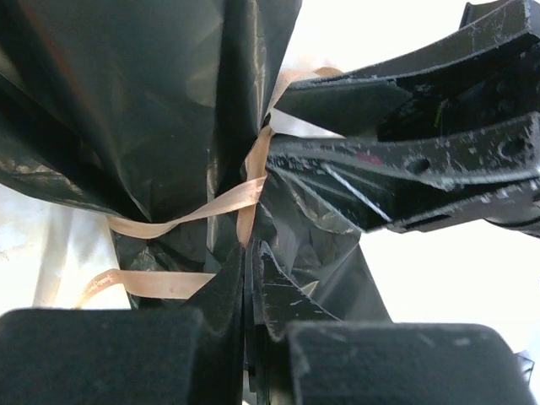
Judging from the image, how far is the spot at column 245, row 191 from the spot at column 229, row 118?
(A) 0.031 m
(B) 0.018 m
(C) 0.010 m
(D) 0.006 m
A
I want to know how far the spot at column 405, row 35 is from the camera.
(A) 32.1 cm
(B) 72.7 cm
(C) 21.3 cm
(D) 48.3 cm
A
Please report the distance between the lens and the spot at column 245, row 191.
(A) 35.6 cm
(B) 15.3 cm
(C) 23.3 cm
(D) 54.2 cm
B
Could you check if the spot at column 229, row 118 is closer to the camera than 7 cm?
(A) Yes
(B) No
B
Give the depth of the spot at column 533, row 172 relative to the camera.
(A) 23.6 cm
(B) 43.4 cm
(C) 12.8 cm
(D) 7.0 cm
C
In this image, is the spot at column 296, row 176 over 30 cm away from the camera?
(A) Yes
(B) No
B
